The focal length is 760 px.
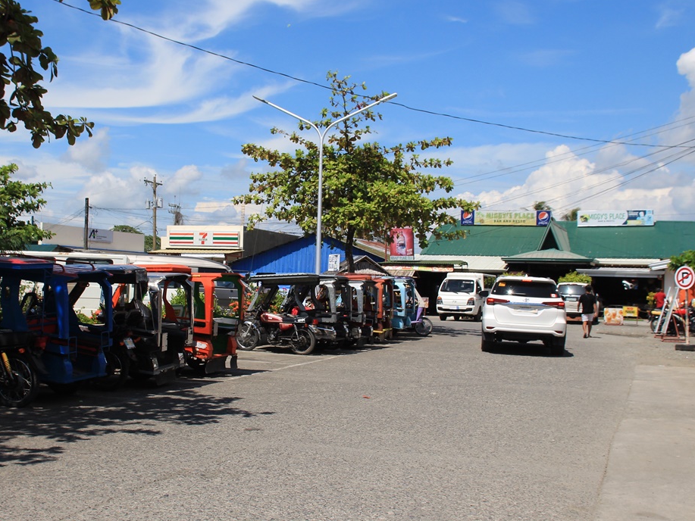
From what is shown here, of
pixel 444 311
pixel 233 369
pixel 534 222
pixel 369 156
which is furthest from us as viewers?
pixel 534 222

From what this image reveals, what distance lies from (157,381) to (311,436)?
4.41 m

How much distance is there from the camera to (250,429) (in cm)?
869

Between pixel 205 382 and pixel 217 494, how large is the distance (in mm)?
6945

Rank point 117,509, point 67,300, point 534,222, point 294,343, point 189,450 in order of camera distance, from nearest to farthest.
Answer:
point 117,509 < point 189,450 < point 67,300 < point 294,343 < point 534,222

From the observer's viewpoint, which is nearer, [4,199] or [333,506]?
[333,506]

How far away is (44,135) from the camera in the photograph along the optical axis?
8.36 meters

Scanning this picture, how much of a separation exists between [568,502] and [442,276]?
4015 cm

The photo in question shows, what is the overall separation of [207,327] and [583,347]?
43.4ft

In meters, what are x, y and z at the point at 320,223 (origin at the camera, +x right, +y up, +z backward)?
(-0.89, 1.19, -24.52)

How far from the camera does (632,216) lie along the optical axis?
163ft

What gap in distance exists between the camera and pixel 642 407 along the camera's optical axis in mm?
11657

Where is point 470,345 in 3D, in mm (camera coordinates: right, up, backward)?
(3522, -2457, -22179)

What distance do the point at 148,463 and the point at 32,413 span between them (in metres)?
3.11

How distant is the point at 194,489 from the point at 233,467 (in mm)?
803

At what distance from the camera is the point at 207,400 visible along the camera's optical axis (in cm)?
1083

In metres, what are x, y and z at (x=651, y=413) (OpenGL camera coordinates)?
(4.29, -2.17, -11.06)

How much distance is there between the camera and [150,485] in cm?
618

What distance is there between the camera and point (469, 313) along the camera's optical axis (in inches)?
1479

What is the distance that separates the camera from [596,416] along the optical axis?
10.7m

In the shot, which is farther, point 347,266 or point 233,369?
point 347,266

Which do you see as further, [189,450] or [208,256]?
[208,256]

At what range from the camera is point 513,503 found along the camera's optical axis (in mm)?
6223
